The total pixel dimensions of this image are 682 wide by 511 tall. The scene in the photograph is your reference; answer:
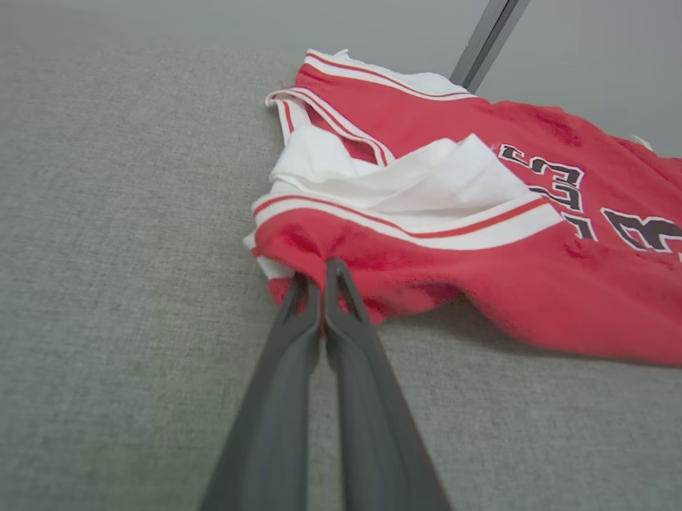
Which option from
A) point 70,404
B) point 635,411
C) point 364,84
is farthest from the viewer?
point 364,84

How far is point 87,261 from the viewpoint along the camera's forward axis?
12.7 centimetres

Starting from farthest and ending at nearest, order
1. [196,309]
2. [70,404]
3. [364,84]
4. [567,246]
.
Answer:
[364,84] → [567,246] → [196,309] → [70,404]

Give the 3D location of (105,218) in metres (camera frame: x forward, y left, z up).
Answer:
(0.141, 0.098, 0.016)

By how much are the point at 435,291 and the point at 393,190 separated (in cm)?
5.0

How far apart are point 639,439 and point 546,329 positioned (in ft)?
0.186

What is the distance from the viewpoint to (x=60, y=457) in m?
0.093

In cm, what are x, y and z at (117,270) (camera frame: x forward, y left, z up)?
(12.9, 8.4, -0.5)

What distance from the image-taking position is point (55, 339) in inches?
4.31

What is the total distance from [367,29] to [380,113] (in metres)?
0.423

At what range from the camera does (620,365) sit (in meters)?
0.163

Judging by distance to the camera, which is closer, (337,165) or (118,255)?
(118,255)

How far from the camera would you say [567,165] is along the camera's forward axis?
0.856ft

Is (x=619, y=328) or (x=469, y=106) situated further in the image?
(x=469, y=106)

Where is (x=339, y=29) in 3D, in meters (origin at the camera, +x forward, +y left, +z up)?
(0.566, 0.001, 0.378)

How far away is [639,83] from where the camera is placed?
2.102 ft

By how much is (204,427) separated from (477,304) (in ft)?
0.361

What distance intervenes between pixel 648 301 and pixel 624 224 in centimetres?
6.8

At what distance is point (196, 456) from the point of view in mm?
102

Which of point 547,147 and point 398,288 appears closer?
point 398,288

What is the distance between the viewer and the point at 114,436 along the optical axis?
9.9 cm

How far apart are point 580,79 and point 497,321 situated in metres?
0.717

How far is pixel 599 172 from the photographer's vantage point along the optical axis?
0.876 ft
